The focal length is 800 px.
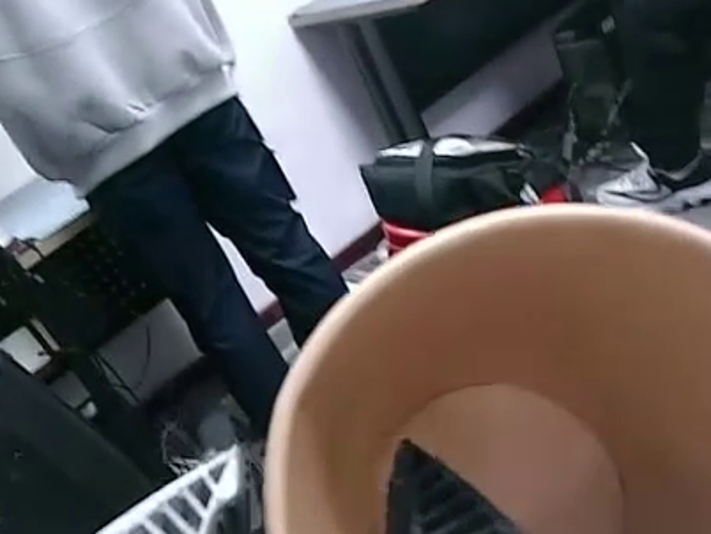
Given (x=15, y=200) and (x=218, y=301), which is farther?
(x=15, y=200)

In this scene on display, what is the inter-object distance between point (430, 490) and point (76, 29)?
1116 millimetres

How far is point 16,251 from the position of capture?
114.5cm

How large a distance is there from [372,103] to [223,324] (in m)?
1.193

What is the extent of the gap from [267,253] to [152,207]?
23.1 centimetres

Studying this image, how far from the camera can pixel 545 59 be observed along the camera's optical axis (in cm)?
257.4

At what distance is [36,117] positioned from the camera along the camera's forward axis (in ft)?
3.694

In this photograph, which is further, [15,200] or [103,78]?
[15,200]

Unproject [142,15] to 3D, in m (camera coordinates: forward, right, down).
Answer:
(1.144, -0.303, -0.356)

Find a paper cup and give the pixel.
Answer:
[648,430]

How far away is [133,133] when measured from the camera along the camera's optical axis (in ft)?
3.879

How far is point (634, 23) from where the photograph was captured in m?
1.845

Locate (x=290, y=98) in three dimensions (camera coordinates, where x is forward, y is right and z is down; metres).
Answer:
(2.258, -0.181, -0.469)

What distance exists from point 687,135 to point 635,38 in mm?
280

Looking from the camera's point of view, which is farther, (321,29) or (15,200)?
(321,29)

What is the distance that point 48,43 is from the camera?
107.9 cm

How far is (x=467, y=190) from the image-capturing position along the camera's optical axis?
4.691 ft

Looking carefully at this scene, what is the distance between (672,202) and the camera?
79.85 inches
